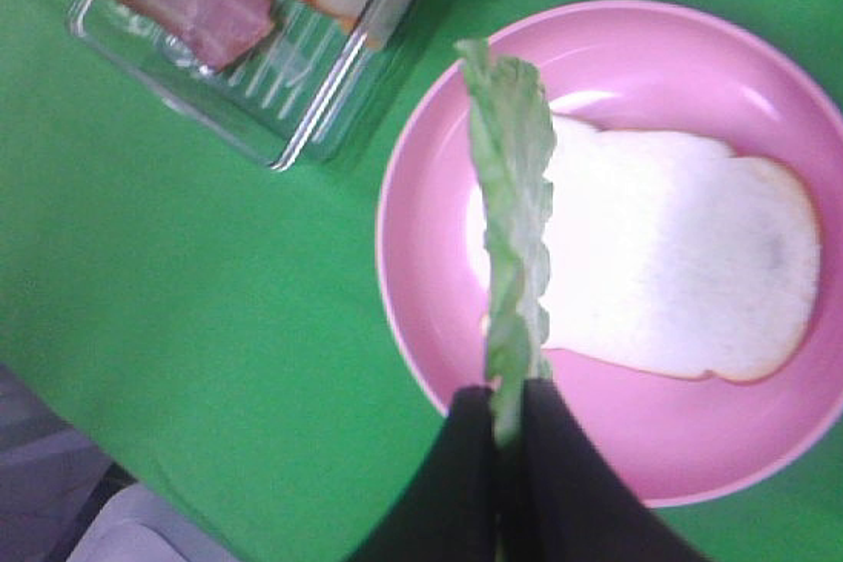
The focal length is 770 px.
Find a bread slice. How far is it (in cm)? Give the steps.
Location: (684, 241)
Edge pixels: (663, 373), (694, 136)
Size in pixels = √((694 − 663)² + (373 − 136)²) = 239 px
Physical size ≈ 9.8 cm
Depth = focal length × physical size ÷ size in pixels = 770 × 9.8 ÷ 239 = 31.6 cm
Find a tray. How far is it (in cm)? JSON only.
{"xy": [295, 95], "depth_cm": 38.5}
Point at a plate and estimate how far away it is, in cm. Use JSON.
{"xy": [622, 62], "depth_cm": 33.7}
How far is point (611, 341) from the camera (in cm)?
32.0
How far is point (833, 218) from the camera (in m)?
0.305
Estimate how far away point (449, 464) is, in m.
0.092
